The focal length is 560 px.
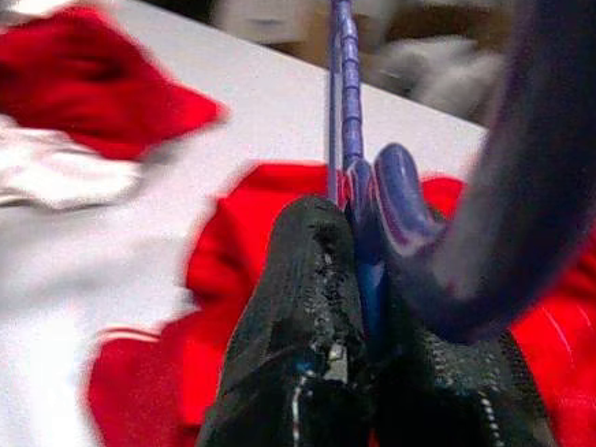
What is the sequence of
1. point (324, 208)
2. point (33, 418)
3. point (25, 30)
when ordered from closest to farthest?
1. point (324, 208)
2. point (33, 418)
3. point (25, 30)

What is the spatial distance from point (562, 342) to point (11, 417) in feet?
0.700

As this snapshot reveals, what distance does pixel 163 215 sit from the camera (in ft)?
1.260

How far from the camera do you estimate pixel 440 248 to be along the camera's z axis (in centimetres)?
6.1

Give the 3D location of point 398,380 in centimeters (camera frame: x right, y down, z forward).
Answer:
(1.2, 1.8, 6.5)

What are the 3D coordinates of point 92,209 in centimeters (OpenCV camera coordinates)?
(-13.9, -1.0, 37.7)

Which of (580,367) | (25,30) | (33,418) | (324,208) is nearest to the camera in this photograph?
(324,208)

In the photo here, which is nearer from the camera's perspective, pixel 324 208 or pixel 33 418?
pixel 324 208

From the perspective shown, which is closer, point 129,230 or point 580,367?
point 580,367

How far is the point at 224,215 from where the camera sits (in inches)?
10.45

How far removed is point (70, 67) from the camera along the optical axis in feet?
1.261

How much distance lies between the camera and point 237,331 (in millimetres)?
69

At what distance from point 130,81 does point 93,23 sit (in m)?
0.050

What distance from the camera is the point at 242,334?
67 mm

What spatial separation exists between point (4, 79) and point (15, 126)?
0.034 metres

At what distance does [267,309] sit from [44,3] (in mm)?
379

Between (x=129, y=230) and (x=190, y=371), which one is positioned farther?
(x=129, y=230)

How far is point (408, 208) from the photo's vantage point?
0.231ft

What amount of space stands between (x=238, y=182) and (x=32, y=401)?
141 mm

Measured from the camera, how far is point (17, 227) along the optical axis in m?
0.345

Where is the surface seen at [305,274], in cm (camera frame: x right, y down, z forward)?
(0.1, 0.6, 6.9)

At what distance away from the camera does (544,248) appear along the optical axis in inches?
2.08

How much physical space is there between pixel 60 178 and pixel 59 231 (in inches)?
1.73
